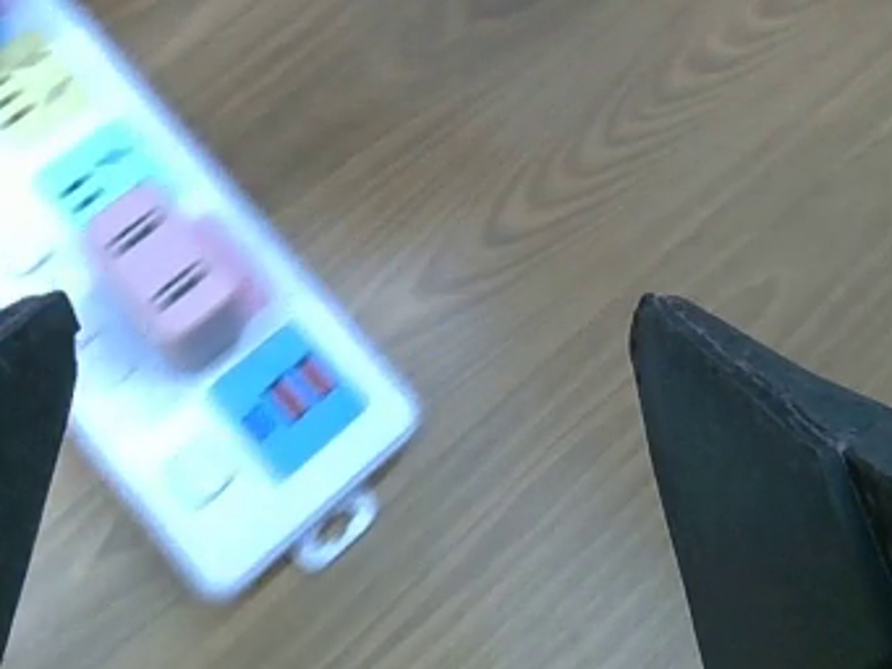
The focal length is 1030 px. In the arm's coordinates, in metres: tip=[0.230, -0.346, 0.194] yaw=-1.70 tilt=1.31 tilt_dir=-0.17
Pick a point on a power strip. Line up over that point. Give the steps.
Power strip: pixel (239, 422)
Going straight down, the gripper lands at: (302, 477)
Error right in the picture ≈ -0.018 m
Error up in the picture ≈ 0.015 m
Picture right, in the arm's axes = (cos(yaw), sin(yaw)) = (cos(-1.70), sin(-1.70)) = (-0.129, -0.992)
Picture up, in the arm's axes = (-sin(yaw), cos(yaw)) = (0.992, -0.129)
Move = error right × picture right + error up × picture up = -0.018 × (-0.129, -0.992) + 0.015 × (0.992, -0.129) = (0.017, 0.016) m
Goal = tip + move = (0.230, -0.346) + (0.017, 0.016) = (0.247, -0.330) m
Length of the move = √(0.017² + 0.016²) = 0.023 m
Lined up before moving (within 0.02 m)? 0.023 ≥ 0.02, so no
